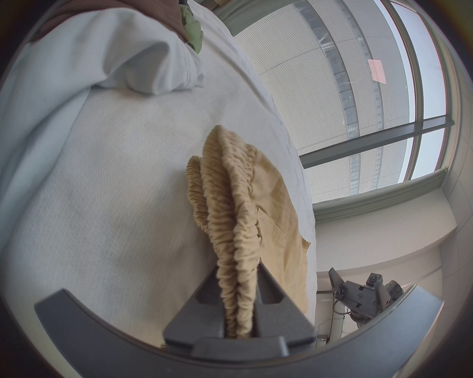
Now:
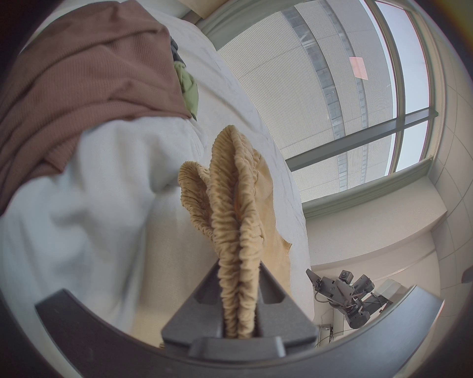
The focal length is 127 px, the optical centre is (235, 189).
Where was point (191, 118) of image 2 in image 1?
[190, 47]
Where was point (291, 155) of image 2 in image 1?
[305, 152]
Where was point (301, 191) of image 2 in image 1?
[312, 192]
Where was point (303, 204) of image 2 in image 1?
[314, 205]
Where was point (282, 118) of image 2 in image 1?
[297, 110]
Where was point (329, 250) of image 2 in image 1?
[337, 257]
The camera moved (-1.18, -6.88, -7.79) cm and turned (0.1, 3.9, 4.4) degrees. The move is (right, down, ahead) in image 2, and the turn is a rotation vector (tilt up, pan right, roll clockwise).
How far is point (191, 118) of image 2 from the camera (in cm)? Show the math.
In image 1: (190, 47)
Lens distortion: too large to triangulate
Depth by eye ≈ 17.4 cm
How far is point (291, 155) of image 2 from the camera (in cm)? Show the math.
In image 1: (305, 152)
Lens distortion: too large to triangulate
Depth by eye ≈ 139.8 cm
